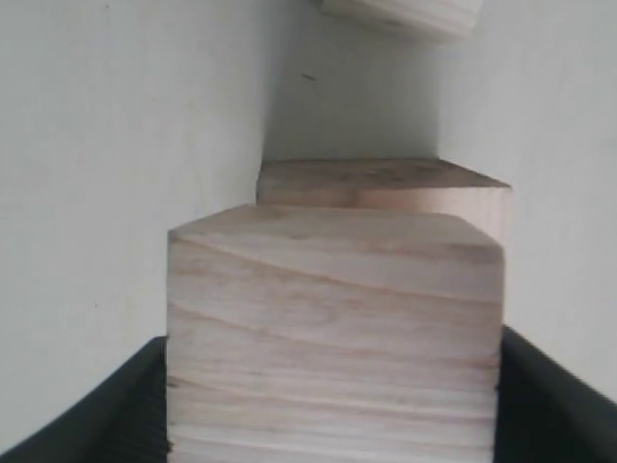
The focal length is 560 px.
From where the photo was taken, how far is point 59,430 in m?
0.08

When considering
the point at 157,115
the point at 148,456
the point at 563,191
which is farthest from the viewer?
the point at 563,191

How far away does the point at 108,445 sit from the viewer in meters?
0.08

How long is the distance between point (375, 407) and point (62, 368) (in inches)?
7.60

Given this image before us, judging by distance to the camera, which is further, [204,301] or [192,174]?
[192,174]

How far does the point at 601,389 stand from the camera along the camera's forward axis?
27.8cm

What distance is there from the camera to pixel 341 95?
0.23m

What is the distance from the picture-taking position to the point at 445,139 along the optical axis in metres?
0.24

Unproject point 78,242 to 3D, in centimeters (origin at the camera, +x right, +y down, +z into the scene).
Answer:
(-9.7, 0.4, 24.1)

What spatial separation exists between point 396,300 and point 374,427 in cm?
2.5

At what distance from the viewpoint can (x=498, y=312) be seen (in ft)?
0.34

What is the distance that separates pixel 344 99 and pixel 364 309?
0.15 meters

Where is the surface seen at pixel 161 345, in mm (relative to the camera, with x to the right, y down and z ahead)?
(-29, 22, 111)

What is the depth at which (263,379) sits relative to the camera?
0.342ft

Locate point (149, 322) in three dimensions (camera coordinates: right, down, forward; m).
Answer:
(-0.071, 0.041, 0.252)

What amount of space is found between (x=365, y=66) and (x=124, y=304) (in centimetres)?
14.7

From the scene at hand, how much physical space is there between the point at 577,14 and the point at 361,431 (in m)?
0.21

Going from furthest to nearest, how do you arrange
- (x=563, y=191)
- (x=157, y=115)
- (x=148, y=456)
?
(x=563, y=191) > (x=157, y=115) > (x=148, y=456)

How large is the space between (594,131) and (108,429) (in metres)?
0.24

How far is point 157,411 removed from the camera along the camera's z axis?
103 millimetres

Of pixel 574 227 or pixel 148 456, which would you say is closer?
pixel 148 456

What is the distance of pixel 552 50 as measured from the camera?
0.24 meters
